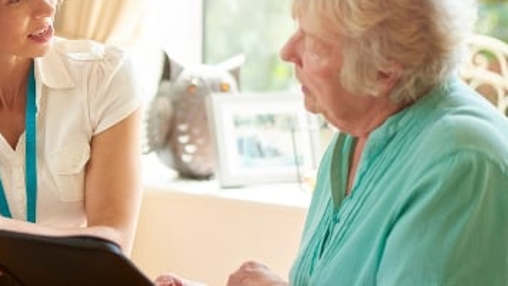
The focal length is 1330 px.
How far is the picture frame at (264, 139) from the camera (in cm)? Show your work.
Edge pixels: (212, 139), (320, 139)
True span ≈ 27.7 cm
Apparent span = 320 - 212 = 108 px
Depth = focal length * true span / apparent span = 1330 * 27.7 / 108 = 341.1 cm
